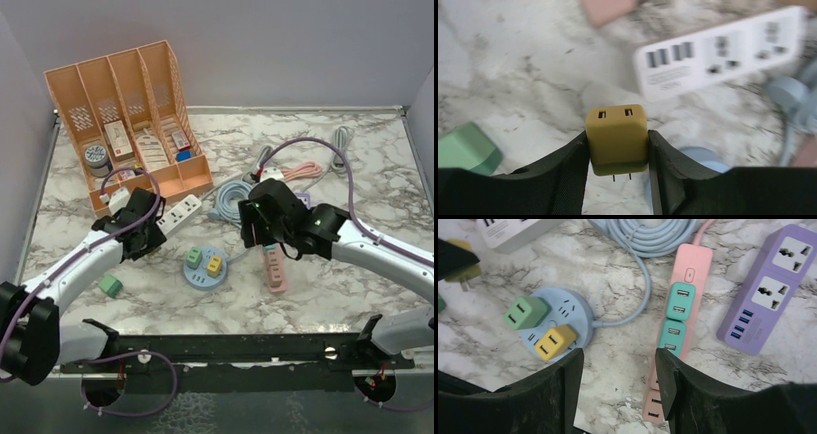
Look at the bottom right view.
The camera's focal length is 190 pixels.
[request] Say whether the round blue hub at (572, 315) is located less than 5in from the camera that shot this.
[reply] no
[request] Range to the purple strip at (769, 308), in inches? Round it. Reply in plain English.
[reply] The depth of the purple strip at (769, 308) is 9in.
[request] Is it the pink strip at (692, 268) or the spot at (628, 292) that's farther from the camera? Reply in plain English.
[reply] From the camera's viewpoint, the farther of the pink strip at (692, 268) and the spot at (628, 292) is the spot at (628, 292).
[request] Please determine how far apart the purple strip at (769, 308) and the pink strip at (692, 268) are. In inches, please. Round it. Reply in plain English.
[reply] The 3D distance between the purple strip at (769, 308) and the pink strip at (692, 268) comes to 4in.
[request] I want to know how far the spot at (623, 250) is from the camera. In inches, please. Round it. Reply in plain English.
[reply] Along the camera's viewing axis, the spot at (623, 250) is 11in out.
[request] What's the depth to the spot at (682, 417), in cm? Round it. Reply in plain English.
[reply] Measured from the camera, the spot at (682, 417) is 8cm away.
